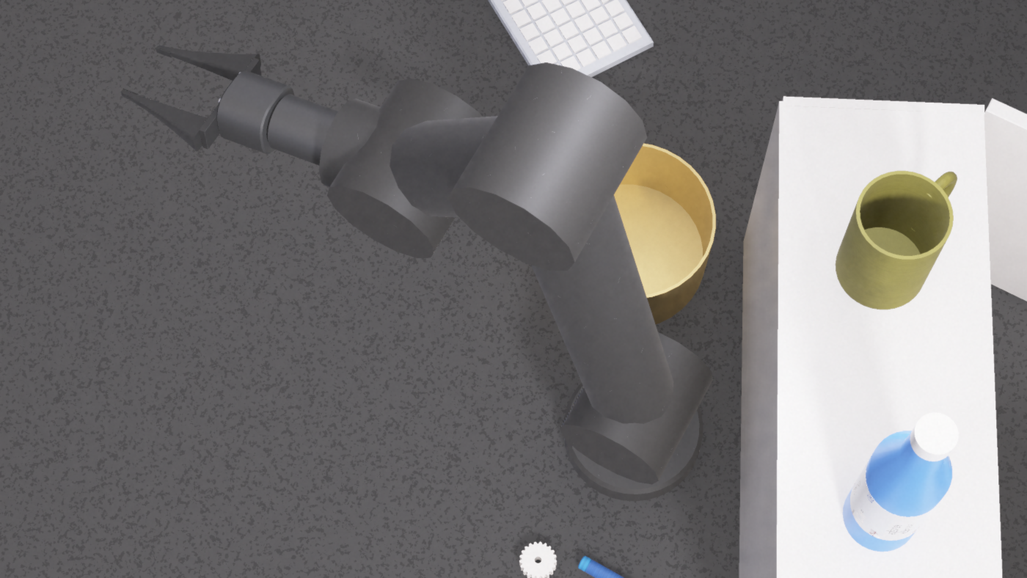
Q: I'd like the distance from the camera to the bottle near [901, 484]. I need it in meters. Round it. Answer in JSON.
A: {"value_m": 1.3}
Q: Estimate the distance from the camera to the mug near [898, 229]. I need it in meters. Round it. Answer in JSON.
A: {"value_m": 1.5}
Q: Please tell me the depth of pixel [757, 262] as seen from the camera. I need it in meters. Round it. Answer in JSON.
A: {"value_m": 1.7}
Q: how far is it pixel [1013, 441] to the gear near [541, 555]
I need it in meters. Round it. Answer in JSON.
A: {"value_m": 0.5}
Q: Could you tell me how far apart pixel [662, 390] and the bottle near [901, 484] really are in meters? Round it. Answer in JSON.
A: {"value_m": 0.4}
